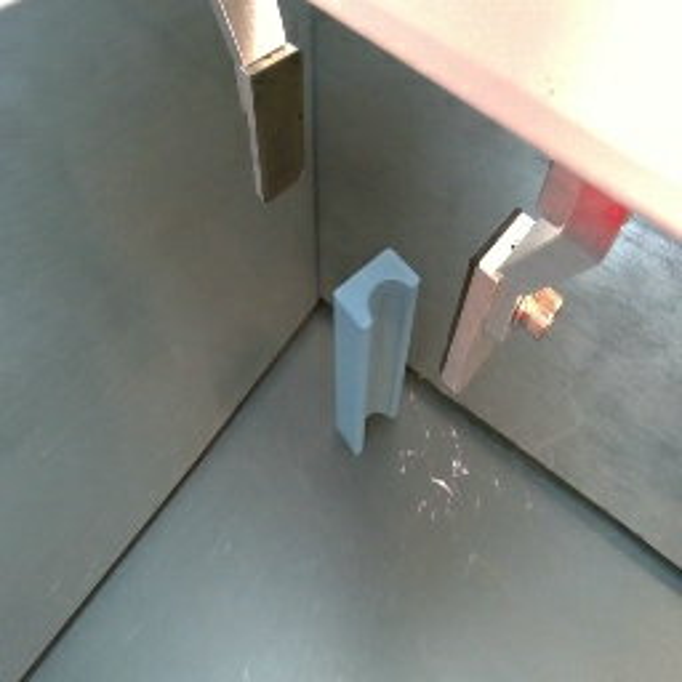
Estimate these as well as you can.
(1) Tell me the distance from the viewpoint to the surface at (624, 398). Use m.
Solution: about 0.24 m
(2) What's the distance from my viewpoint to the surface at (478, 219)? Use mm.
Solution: about 271 mm
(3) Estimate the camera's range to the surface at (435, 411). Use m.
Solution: about 0.29 m
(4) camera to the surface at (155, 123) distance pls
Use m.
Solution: about 0.25 m
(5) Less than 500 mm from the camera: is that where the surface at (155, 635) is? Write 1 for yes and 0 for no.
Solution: 1
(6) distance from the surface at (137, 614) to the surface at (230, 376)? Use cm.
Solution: about 12 cm
